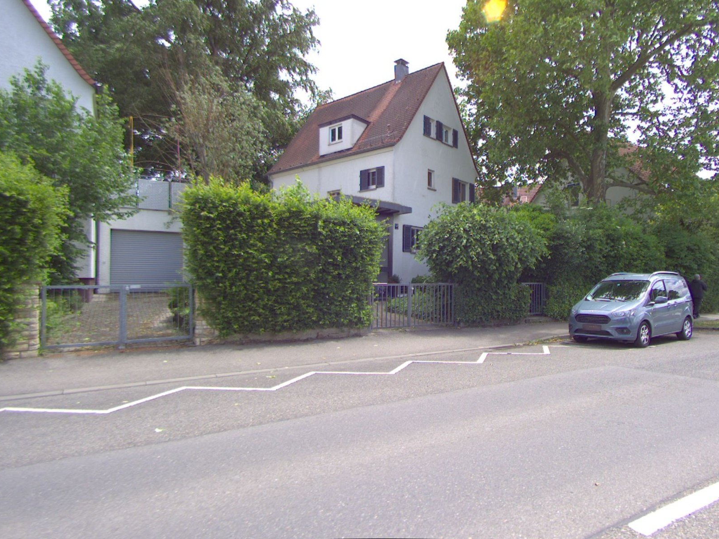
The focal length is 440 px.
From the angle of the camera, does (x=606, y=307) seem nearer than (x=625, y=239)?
Yes

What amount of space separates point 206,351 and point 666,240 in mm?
18205

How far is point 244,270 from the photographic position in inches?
367

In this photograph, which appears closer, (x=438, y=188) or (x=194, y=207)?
(x=194, y=207)

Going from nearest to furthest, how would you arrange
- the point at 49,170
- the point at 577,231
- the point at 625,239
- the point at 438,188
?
the point at 49,170
the point at 577,231
the point at 625,239
the point at 438,188

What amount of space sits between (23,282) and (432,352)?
7484 millimetres

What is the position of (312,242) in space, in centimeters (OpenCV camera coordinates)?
(-104, -58, 997)

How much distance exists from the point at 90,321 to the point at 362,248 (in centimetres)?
677

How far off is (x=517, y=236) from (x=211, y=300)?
8.47 m

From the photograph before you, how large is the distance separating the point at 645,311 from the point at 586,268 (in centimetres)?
485

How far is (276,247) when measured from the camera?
952cm

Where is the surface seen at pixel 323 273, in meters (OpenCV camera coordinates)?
(-0.80, 0.09, 10.09)

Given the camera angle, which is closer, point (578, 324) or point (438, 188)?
point (578, 324)

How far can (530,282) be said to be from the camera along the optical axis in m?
14.5

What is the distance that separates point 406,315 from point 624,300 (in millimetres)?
5232

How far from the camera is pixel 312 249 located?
384 inches

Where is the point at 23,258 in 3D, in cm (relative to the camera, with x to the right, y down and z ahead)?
(-552, -17, 764)

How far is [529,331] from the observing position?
11694 mm

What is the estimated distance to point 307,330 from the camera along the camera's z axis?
33.3ft

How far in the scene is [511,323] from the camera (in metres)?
13.0

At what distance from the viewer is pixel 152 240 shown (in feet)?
58.7

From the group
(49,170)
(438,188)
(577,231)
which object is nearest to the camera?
(49,170)

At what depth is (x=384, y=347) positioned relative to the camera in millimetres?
9533
